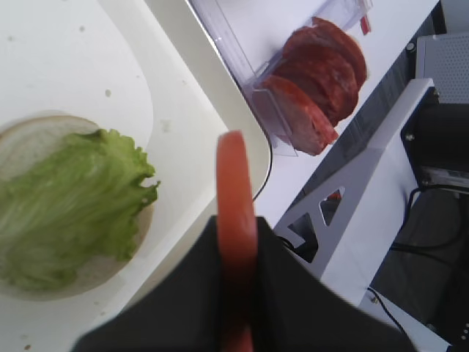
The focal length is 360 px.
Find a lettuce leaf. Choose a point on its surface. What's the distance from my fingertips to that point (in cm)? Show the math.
Where the fingertips would meet: pixel (238, 241), depth ≈ 12.1 cm
Lettuce leaf: pixel (69, 212), depth ≈ 16.8 cm
Forward = object depth - fingertip depth = 16.8 - 12.1 = 4.7 cm
Right of the fingertips ≈ -7.8 cm
Down from the fingertips ≈ -0.3 cm
Distance = √(forward² + right² + down²) = √(4.7² + (-7.8)² + (-0.3)²) = 9.1 cm
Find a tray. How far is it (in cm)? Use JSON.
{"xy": [100, 61], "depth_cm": 18.8}
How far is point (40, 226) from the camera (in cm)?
16.2
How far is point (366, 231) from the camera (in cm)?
43.6
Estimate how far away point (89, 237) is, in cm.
16.4
